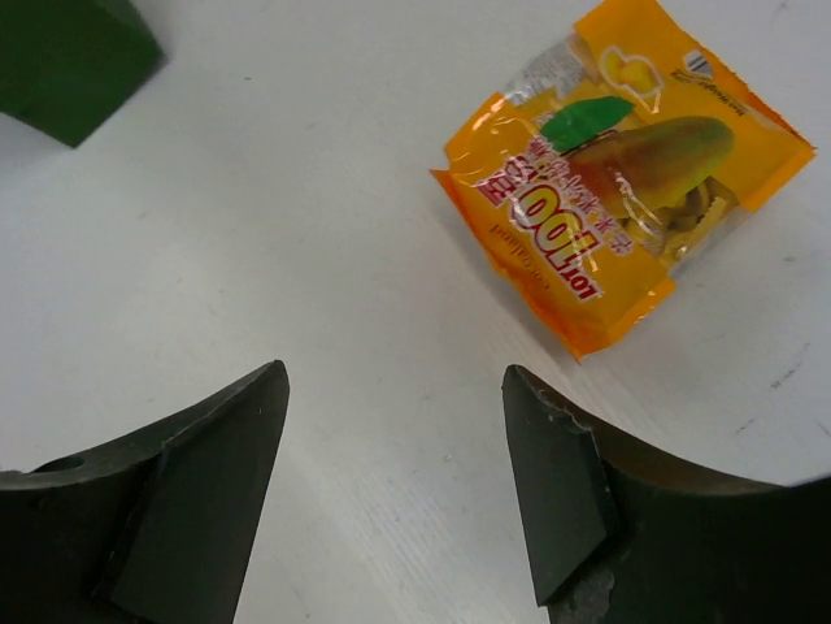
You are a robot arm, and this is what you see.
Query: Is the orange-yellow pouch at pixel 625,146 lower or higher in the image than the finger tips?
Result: Higher
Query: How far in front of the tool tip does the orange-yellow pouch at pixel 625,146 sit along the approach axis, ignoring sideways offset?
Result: About 0.140m
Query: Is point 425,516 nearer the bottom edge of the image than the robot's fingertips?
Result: Yes
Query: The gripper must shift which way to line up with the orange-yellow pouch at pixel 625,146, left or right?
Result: Right
